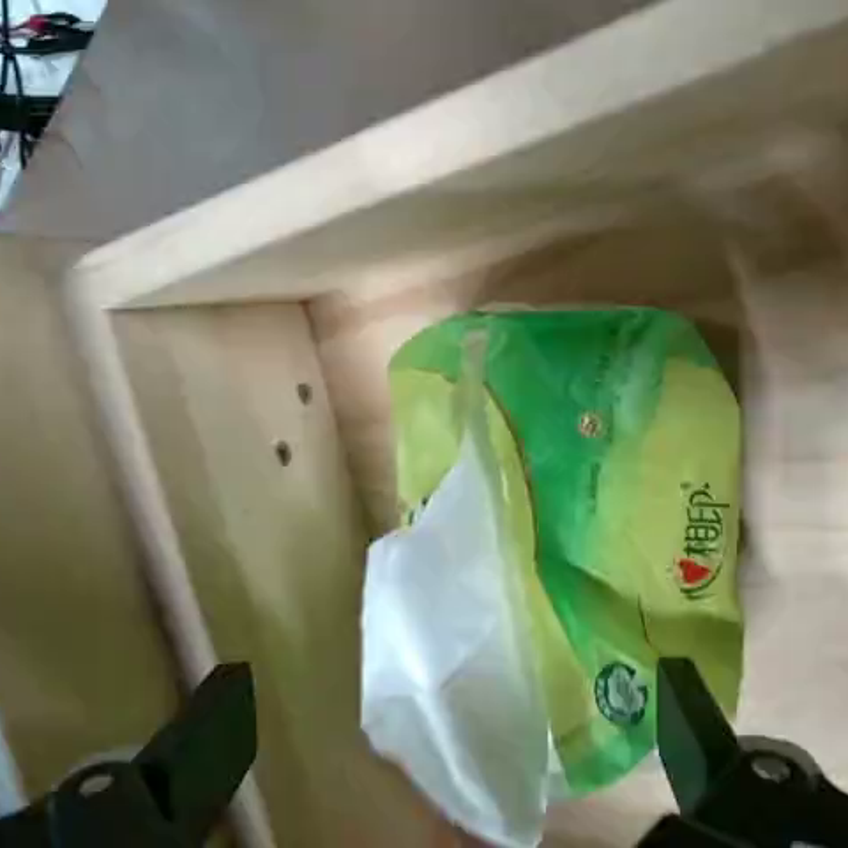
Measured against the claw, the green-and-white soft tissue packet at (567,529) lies right.
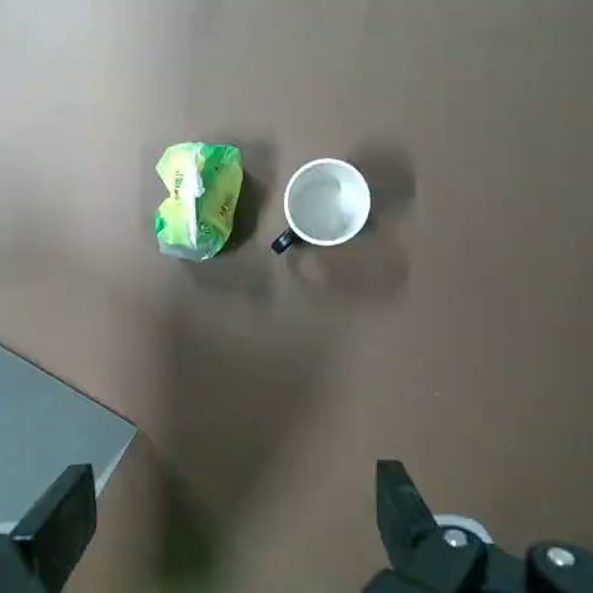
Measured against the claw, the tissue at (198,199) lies left.
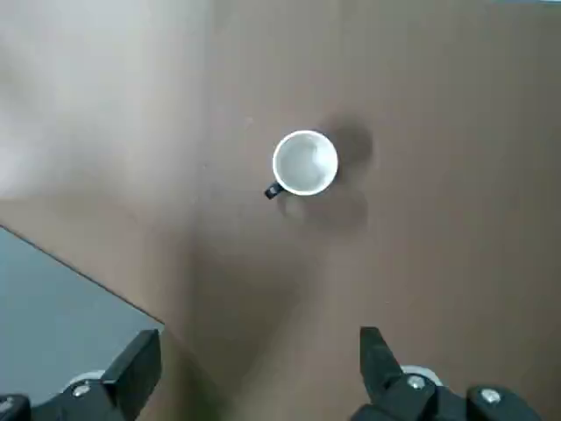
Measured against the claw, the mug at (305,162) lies right.
